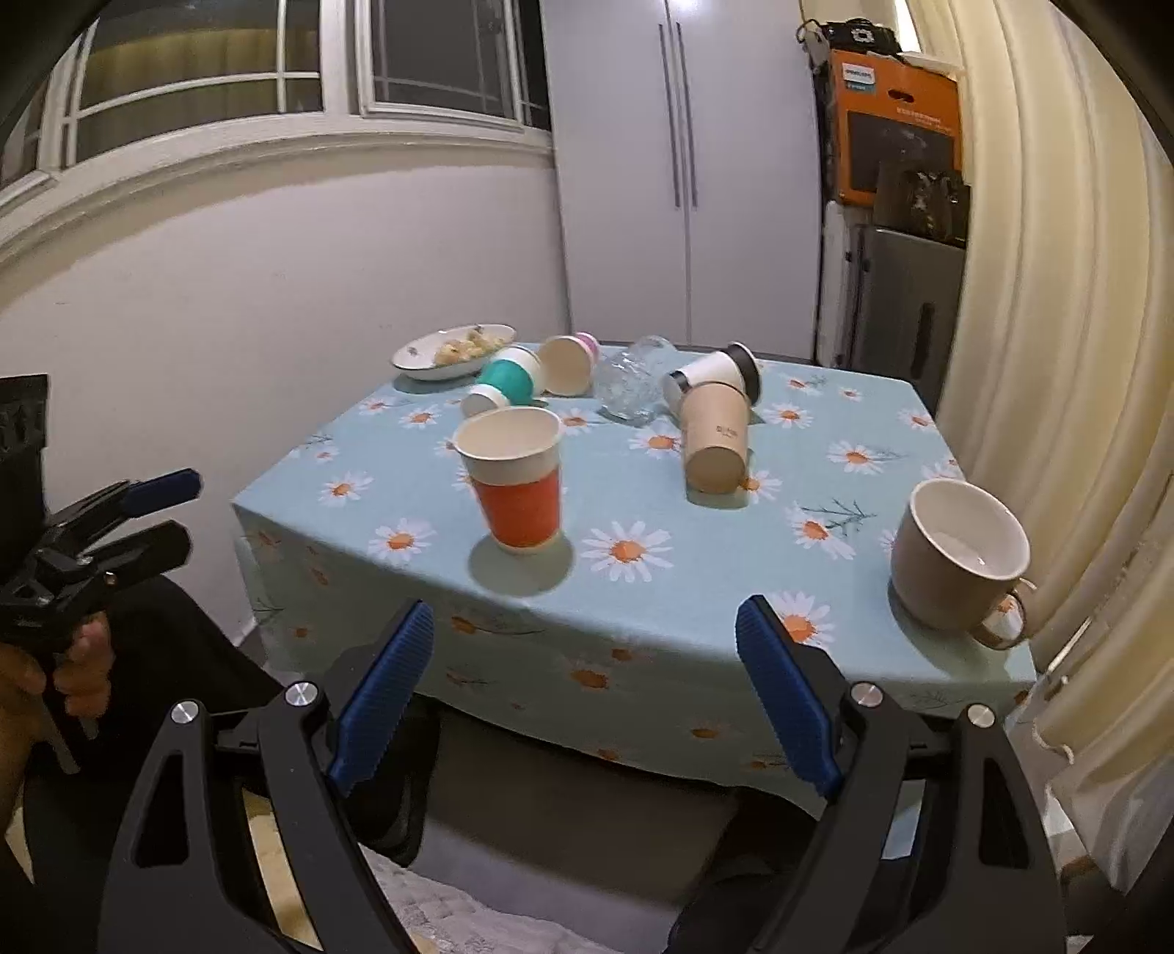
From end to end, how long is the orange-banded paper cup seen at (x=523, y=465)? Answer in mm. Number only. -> 104
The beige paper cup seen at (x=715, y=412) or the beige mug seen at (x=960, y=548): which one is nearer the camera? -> beige mug
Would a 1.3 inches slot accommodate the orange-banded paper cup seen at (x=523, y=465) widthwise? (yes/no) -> No
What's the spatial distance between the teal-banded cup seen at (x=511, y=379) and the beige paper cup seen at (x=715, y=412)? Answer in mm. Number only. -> 229
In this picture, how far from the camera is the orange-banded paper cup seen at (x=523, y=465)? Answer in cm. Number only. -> 28.0
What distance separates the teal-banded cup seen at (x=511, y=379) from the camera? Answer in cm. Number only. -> 48.3
